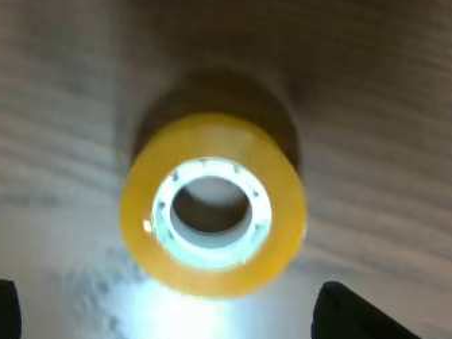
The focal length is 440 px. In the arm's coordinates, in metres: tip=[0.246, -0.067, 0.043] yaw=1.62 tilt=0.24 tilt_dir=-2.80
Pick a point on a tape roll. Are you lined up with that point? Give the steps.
Tape roll: at (211, 264)
Going straight down, the gripper lands at: (169, 230)
Gap right in the picture ≈ 0.014 m
Gap up in the picture ≈ -0.010 m
Picture right, in the arm's axes = (cos(yaw), sin(yaw)) = (cos(1.62), sin(1.62)) = (-0.049, 0.999)
Picture up, in the arm's axes = (-sin(yaw), cos(yaw)) = (-0.999, -0.049)
Move = gap right × picture right + gap up × picture up = 0.014 × (-0.049, 0.999) + (-0.010) × (-0.999, -0.049) = (0.009, 0.014) m
New position = tip + move = (0.246, -0.067) + (0.009, 0.014) = (0.255, -0.053) m
Distance to move = √(0.009² + 0.014²) = 0.017 m
Lined up (within 0.02 m)? 0.017 < 0.02, so yes
